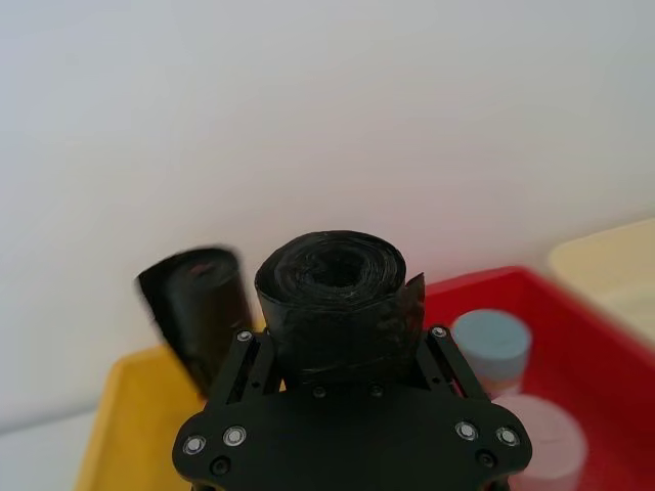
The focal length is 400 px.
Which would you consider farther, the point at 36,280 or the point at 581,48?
the point at 581,48

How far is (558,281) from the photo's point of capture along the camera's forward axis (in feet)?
1.271

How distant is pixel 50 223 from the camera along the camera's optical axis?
0.918 ft

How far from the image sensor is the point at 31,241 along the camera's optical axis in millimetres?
284

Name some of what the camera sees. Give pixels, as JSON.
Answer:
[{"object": "garbage bag", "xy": [338, 281]}]

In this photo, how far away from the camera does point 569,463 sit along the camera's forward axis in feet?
0.602

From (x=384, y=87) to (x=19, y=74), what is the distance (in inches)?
9.16

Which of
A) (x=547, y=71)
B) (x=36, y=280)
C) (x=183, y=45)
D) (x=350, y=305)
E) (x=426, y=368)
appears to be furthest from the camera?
(x=547, y=71)

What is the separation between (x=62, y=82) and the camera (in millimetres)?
238

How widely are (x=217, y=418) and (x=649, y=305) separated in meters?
0.447

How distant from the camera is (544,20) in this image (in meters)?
0.322

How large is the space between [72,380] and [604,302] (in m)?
0.515

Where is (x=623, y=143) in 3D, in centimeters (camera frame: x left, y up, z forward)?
(-30.7, 10.7, 41.2)

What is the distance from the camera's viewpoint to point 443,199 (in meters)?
0.363

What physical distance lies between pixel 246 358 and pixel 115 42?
20.8cm

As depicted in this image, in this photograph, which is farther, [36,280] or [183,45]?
[36,280]

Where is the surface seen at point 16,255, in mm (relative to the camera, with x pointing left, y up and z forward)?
(223, -6, 286)

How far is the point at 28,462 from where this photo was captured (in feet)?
1.090
